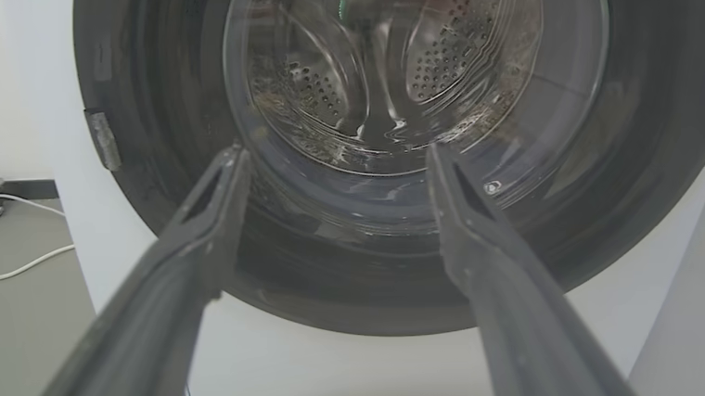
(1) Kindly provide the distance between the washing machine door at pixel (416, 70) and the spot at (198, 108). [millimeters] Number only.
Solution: 193
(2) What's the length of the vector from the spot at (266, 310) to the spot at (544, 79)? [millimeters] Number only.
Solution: 327
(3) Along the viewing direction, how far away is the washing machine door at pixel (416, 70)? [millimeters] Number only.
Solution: 404
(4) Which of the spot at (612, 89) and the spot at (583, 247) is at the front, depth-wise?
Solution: spot at (612, 89)
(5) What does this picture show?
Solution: A two-fingered gripper is in front of the round glass door of a white front-loading machine, with a metal drum visible inside.
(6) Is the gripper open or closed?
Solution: Open
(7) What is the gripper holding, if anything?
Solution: Nothing
